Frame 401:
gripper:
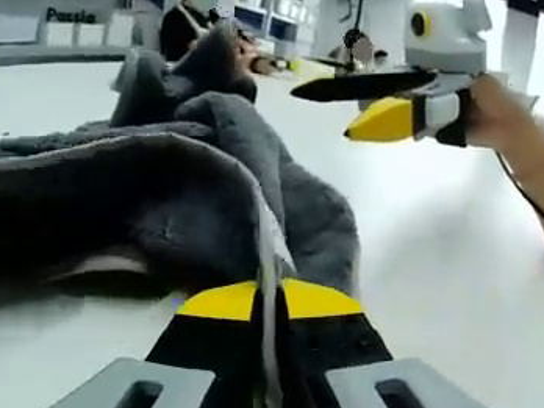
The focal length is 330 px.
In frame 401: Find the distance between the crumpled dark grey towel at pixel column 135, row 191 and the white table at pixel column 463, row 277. About 23.8 centimetres.
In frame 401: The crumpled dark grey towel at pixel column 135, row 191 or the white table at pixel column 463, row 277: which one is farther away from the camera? The white table.
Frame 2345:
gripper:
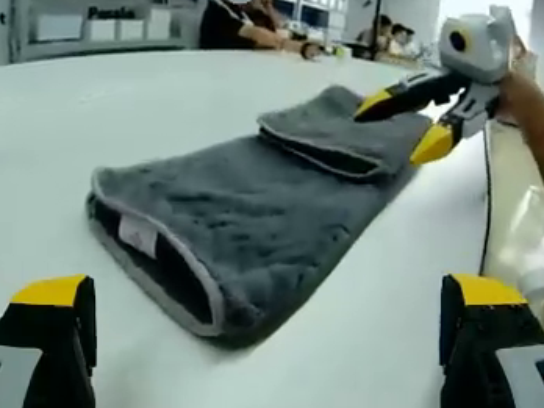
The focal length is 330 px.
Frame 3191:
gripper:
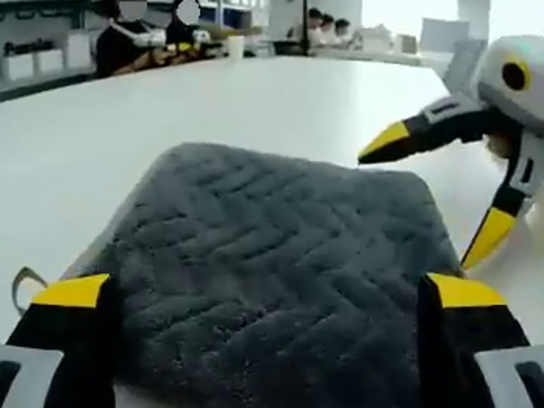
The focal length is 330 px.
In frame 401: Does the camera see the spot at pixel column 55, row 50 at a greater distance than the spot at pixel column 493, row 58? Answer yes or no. No.
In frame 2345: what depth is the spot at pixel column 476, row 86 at About 29.2 centimetres.
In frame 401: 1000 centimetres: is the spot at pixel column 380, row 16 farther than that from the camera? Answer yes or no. No.
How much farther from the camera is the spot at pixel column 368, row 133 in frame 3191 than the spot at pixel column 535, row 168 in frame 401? 25.6 centimetres.
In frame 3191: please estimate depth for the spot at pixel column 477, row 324 About 7.5 centimetres.
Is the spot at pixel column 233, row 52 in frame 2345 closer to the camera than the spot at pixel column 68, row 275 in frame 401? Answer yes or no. No.
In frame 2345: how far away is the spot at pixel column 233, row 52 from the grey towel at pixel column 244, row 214 About 133.6 centimetres.
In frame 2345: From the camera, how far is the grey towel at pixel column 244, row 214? About 22.6 centimetres.
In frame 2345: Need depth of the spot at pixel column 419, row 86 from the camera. About 33.3 centimetres.
